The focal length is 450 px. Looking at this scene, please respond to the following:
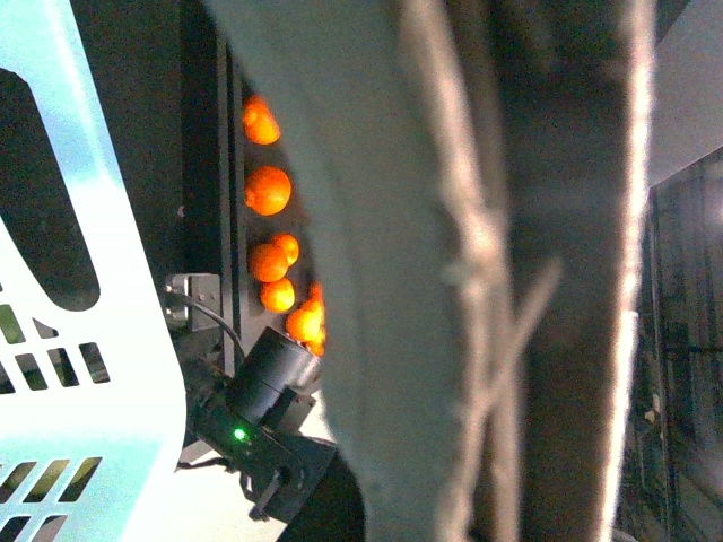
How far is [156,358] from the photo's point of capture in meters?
0.23

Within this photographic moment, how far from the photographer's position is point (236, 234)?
2.359 ft

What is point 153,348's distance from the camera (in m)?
0.22

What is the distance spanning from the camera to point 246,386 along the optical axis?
0.36 m

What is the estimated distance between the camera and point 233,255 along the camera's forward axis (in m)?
0.72

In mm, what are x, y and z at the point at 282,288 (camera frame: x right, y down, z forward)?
(-146, 21, 847)

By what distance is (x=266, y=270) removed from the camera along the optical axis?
0.82 m

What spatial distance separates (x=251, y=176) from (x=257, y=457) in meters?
0.58

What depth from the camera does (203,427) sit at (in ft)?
1.12

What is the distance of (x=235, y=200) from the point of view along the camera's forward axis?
2.362 ft

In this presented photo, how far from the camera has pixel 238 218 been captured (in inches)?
28.14

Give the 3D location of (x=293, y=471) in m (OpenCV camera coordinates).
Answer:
(-0.048, 0.136, 0.316)

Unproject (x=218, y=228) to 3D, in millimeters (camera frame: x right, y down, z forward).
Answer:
(-219, -75, 691)
